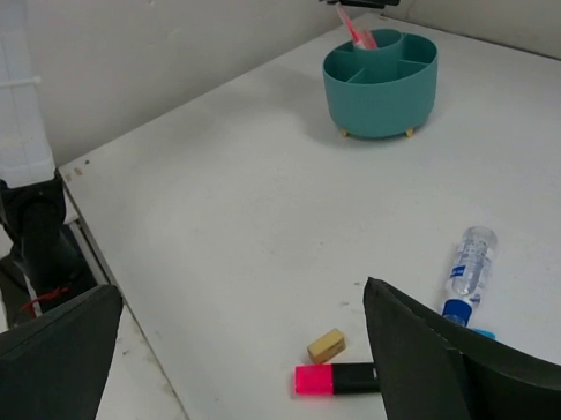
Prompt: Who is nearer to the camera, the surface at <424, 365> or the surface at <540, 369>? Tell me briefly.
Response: Closer: the surface at <540, 369>

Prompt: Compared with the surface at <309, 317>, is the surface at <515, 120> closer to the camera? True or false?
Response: false

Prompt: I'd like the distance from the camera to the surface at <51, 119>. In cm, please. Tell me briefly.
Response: About 75.7 centimeters from the camera.

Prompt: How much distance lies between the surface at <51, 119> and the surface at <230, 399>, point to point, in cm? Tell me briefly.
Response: About 59.2 centimeters apart.

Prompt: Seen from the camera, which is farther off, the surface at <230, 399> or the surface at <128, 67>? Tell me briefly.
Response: The farther one is the surface at <128, 67>.

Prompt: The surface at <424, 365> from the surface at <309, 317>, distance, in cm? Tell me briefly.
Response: Straight line: 35.6 centimeters.

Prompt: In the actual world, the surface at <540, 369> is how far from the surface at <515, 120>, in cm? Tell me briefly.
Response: 61.6 centimeters or so.

